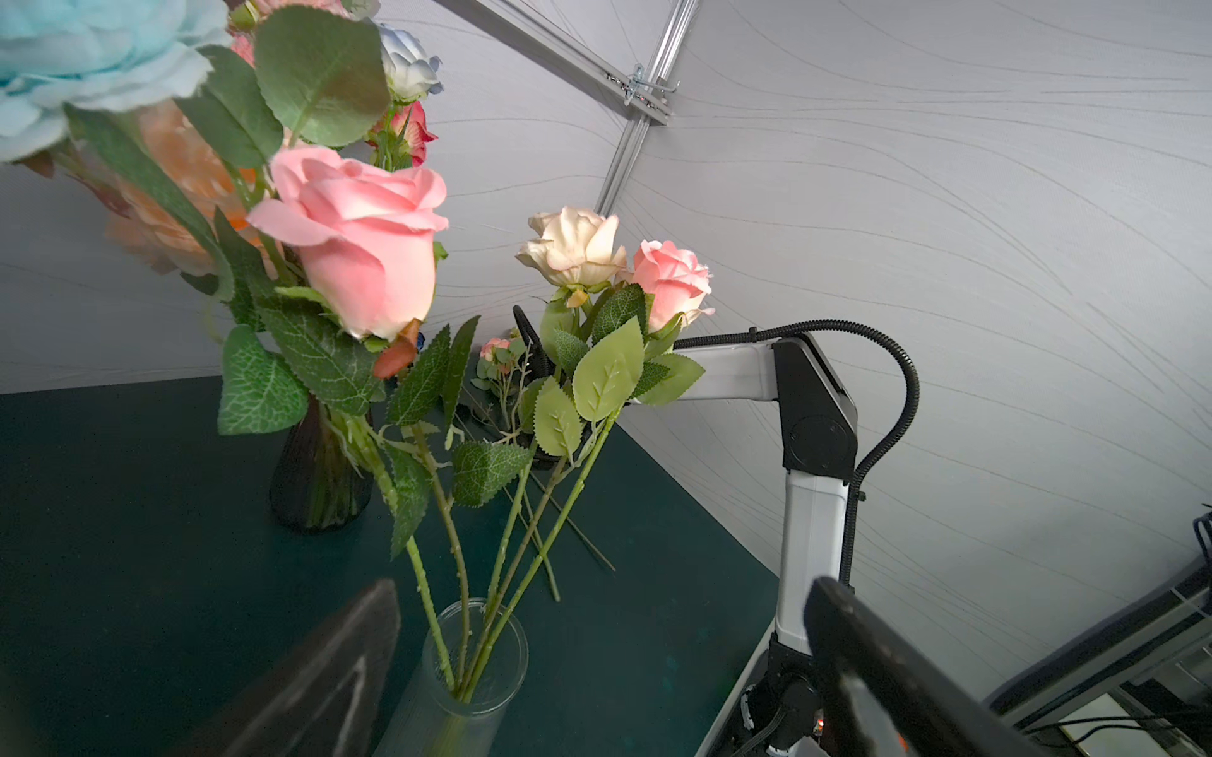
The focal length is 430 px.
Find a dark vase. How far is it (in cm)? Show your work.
Location: (317, 490)
Edge pixels: (286, 442), (342, 526)
Size in pixels = √((342 − 286)² + (526 − 442)²) = 101 px
Actual size ≈ 11.3 cm
Distance = focal length × actual size ÷ size in pixels = 430 × 11.3 ÷ 101 = 48.1 cm
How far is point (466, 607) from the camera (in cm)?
27.1
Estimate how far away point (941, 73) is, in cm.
60.2
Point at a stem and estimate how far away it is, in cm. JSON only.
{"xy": [499, 629], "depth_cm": 28.7}
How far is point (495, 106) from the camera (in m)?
0.694
